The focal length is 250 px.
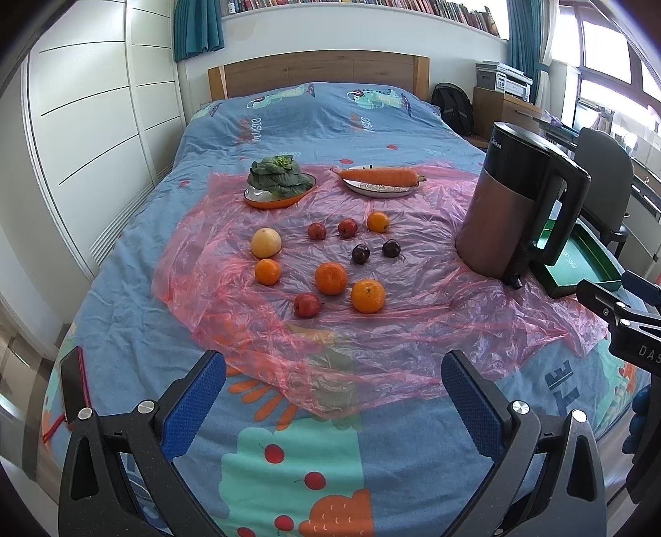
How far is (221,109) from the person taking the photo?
3.453 ft

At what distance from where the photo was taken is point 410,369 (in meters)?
0.261

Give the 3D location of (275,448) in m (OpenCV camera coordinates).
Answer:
(-0.056, 0.169, 0.208)

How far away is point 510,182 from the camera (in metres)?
0.263

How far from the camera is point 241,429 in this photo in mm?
221

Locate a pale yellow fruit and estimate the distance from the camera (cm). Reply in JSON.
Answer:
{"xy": [266, 242], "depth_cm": 40.0}

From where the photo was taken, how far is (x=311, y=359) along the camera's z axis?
0.911ft

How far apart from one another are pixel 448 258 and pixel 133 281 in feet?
1.908

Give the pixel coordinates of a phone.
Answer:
[74,386]

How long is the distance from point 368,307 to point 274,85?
1.744m

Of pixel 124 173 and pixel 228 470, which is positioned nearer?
pixel 228 470

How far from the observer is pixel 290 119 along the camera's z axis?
100.6 cm

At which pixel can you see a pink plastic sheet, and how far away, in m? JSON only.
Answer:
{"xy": [372, 355], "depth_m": 0.277}

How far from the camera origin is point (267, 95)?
3.577ft

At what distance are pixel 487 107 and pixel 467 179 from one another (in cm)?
147.1

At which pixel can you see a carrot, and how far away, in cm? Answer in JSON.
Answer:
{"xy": [378, 175], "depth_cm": 55.0}

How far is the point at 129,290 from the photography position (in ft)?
1.222

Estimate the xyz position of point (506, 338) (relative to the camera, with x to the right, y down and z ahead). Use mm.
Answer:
(230, 78, 270)

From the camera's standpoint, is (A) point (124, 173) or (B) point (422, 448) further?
(A) point (124, 173)

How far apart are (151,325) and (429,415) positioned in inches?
15.59
